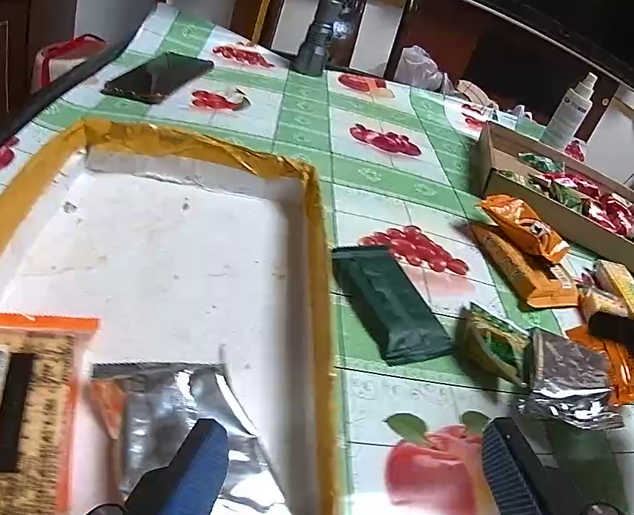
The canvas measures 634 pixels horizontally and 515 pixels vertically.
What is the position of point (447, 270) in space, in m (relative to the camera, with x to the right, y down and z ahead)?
(0.102, 0.009, 0.344)

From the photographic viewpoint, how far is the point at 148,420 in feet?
0.542

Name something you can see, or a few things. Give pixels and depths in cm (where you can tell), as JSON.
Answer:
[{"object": "dark green packet", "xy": [392, 303], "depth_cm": 28.5}, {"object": "green pea packet", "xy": [494, 340], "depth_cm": 26.3}, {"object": "yellow-rimmed tray", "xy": [320, 296], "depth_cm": 23.7}, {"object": "silver foil bag", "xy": [186, 413]}, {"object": "cracker packet", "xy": [10, 420], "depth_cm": 14.8}]

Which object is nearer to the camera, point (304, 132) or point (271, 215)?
point (271, 215)

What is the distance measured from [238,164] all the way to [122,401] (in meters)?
0.206

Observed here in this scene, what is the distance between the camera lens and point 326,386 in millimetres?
194

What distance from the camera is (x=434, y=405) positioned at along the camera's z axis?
9.43 inches

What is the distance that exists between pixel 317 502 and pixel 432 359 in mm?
130

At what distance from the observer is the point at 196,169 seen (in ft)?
1.076

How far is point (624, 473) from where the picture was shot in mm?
228

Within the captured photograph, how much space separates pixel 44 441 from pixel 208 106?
39.3cm

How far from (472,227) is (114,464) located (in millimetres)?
342

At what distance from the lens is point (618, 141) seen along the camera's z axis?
6.311ft

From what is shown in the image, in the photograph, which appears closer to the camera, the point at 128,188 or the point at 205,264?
the point at 205,264

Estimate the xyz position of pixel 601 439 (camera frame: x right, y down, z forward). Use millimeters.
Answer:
(195, 121, 248)

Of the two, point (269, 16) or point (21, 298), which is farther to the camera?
point (269, 16)

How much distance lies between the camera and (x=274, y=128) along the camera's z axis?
0.458 metres

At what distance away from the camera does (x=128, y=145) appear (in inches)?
12.16
